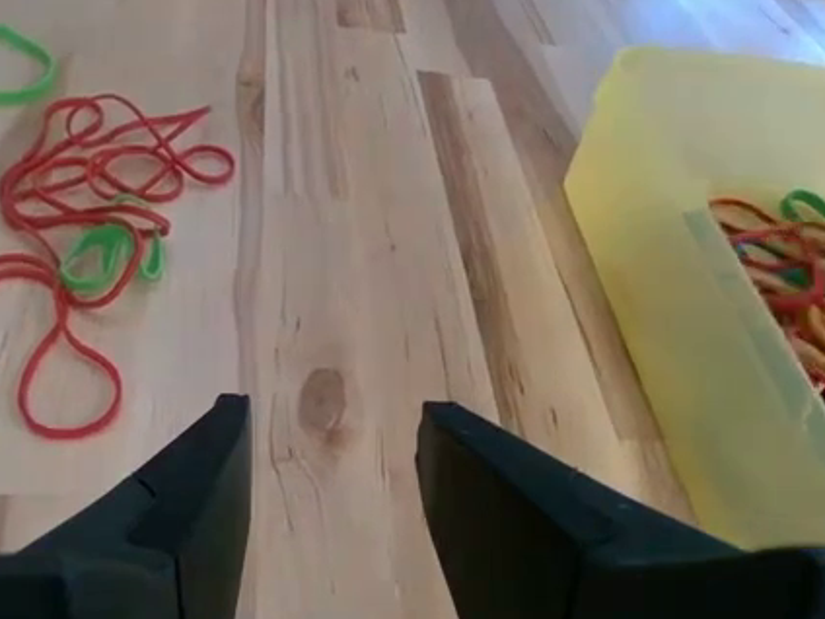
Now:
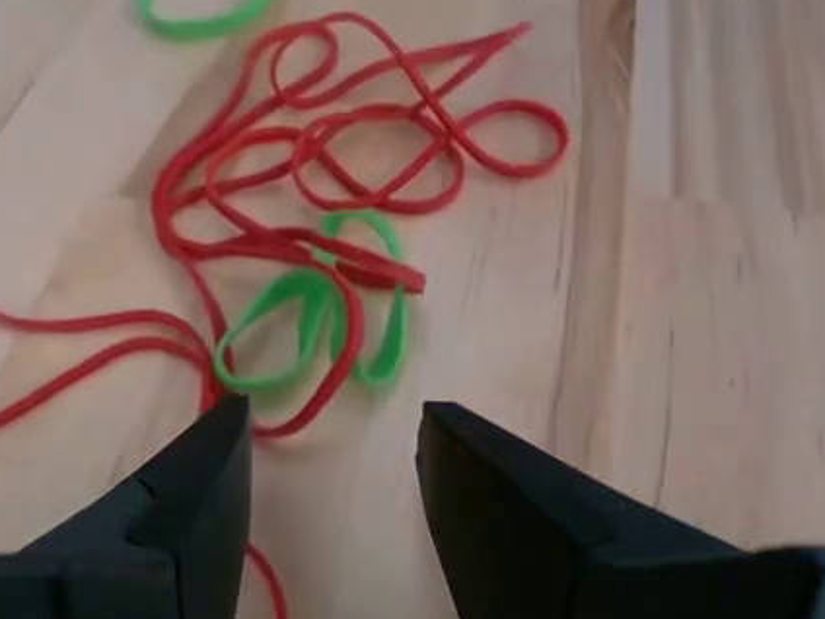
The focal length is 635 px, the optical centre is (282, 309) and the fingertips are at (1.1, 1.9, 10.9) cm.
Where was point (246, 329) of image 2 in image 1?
[72, 260]
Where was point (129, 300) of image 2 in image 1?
out of view
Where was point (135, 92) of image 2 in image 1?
out of view
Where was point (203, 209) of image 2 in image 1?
[32, 201]
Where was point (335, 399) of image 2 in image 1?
[127, 286]
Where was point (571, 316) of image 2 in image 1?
[241, 245]
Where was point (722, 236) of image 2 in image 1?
[307, 210]
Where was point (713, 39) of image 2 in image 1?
[300, 121]
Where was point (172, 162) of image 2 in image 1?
[6, 175]
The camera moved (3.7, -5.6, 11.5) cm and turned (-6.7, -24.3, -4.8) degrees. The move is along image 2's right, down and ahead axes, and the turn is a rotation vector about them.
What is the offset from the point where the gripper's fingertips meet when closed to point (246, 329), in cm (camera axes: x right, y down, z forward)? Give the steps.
Match in image 1: (72, 260)
Lens distortion: small
With the camera's turn undone = (72, 260) rotated by (6.7, 24.3, 4.8) degrees = (355, 181)
Shift in y = 181 - 329 = -148 px
Pixels from centre = 181 - 309 = -128 px
Depth = (focal length * move down - pixels from centre * move ahead) / shift = (635 * (-5.6) - (-128) * 11.5) / (-148) = (-3556 - (-1472)) / (-148) = -2084 / (-148) = 14.1 cm
Right of the camera = (x - centre x) * depth / focal length = (246 - 282) * 14.1 / 635 = -0.8 cm
Down from the camera = (y - centre y) * depth / focal length = (329 - 309) * 14.1 / 635 = 0.4 cm
Offset = (right, down, depth) - fingertips = (-0.8, 0.4, 14.1) - (1.1, 1.9, 10.9) = (-1.9, -1.5, 3.2) cm
Between the fingers? no
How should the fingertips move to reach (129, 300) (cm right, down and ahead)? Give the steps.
Match in image 1: out of view, so can't triangulate
Estimated depth: about 15.2 cm
Right of the camera = (x - centre x) * depth / focal length = (129 - 282) * 15.2 / 635 = -3.7 cm
Down from the camera = (y - centre y) * depth / focal length = (300 - 309) * 15.2 / 635 = -0.2 cm
Offset = (right, down, depth) - fingertips = (-3.7, -0.2, 15.2) - (1.1, 1.9, 10.9) = (-4.8, -2.1, 4.3) cm
Between the fingers? no
